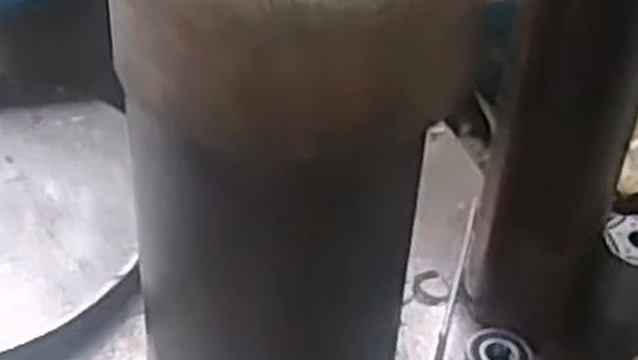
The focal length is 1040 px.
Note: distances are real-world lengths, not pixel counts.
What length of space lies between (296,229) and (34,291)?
0.658 ft

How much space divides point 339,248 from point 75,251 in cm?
19.4

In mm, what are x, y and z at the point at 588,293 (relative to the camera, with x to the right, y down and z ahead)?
(139, 58, 541)

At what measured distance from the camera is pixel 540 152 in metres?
0.509

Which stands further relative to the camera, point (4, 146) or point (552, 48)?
point (4, 146)

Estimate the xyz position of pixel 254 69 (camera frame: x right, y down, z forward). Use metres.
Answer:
(-0.022, -0.038, 0.359)

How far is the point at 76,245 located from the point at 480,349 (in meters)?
0.229

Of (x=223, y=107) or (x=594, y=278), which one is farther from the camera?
(x=594, y=278)

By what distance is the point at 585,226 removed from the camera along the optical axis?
527 mm

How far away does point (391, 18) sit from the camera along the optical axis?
0.350 meters

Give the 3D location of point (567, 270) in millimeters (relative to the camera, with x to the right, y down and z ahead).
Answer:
(126, 46, 537)

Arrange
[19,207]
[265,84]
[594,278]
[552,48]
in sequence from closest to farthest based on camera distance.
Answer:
[265,84], [552,48], [594,278], [19,207]

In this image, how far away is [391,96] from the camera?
1.232 ft

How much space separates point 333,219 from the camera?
0.427m

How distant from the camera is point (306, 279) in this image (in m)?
0.448

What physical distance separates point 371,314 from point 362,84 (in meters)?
0.175

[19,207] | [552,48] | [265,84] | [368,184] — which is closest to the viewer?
[265,84]

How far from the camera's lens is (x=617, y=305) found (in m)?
0.542

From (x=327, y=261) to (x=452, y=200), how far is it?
223 mm

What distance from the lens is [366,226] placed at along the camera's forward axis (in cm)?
45.2

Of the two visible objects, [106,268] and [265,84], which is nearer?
[265,84]

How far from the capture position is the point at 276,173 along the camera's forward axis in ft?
1.269

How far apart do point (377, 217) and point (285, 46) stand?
0.123 m
